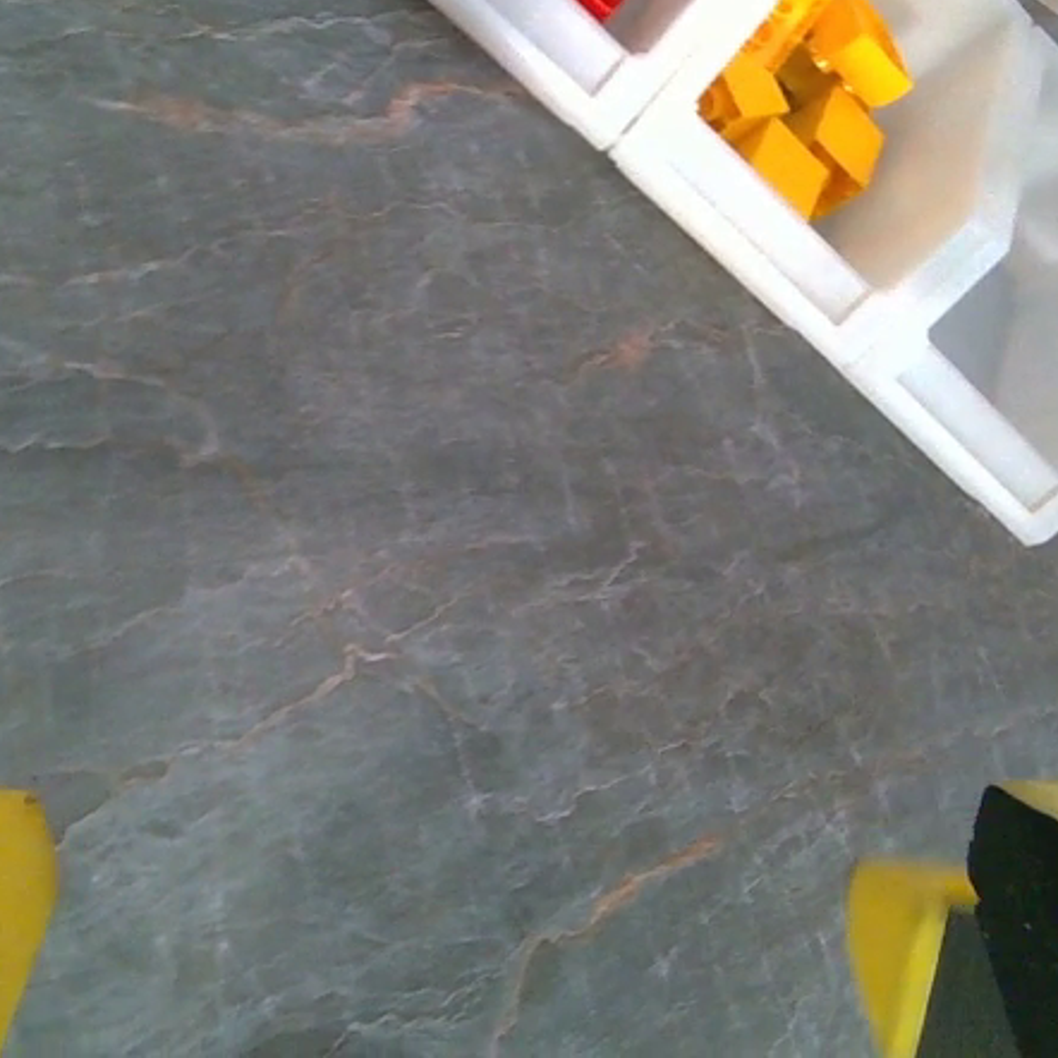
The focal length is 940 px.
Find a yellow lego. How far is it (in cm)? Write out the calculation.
Pixel: (853, 46)
Endpoints: (821, 10), (904, 93)
Span in the image = √((904 - 821)² + (93 - 10)²) = 117 px
Actual span ≈ 5.0 cm
Depth = focal length × actual span / span in the image = 940 × 5.0 / 117 = 40.2 cm
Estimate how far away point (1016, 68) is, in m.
0.38
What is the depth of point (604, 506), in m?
0.31
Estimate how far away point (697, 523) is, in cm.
33.0
